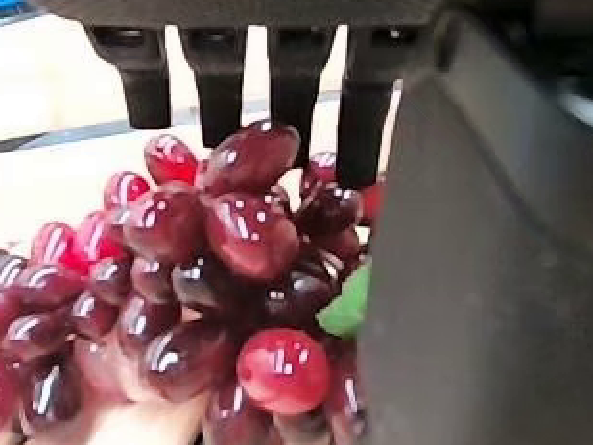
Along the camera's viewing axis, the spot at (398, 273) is 2.9in out.
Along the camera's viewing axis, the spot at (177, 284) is 5.8in out.
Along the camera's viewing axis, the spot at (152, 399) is 6.8in out.
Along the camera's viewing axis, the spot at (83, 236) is 7.4in out.
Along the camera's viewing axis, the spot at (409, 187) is 2.7in out.
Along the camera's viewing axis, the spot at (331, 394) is 5.4in out.
